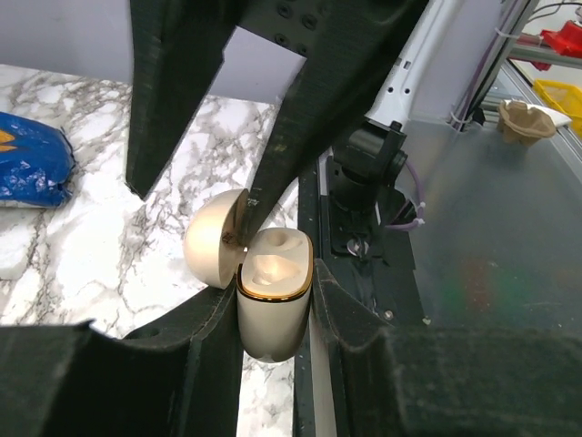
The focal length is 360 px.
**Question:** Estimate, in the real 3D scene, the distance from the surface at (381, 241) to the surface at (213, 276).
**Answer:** 0.418 m or so.

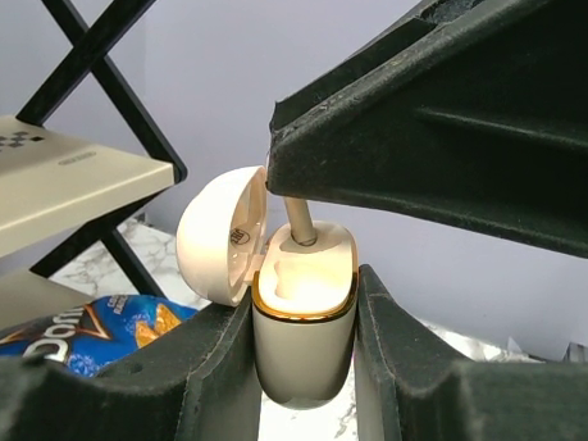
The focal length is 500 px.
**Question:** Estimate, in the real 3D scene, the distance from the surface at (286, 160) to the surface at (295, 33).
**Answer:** 0.636 m or so.

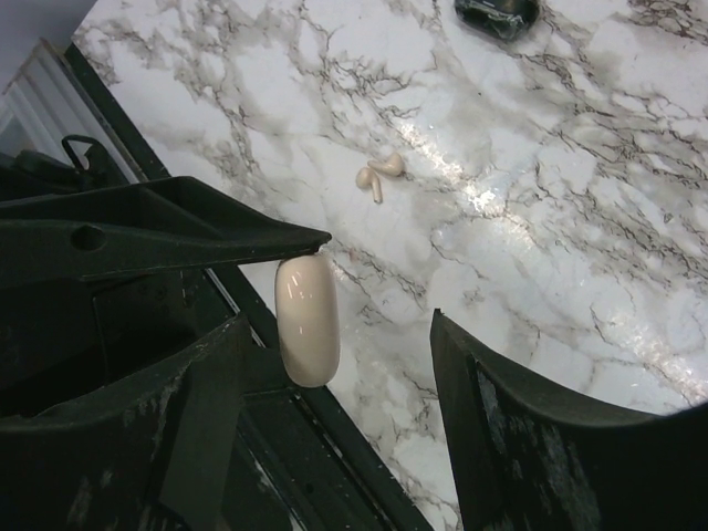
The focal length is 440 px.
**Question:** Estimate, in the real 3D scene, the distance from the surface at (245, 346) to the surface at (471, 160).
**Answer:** 0.263 m or so.

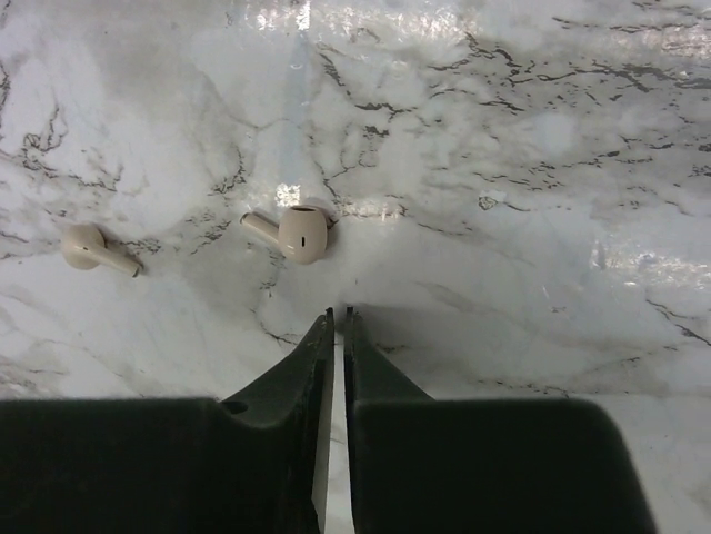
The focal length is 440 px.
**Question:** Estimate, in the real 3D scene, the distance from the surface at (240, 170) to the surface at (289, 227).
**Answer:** 0.027 m or so.

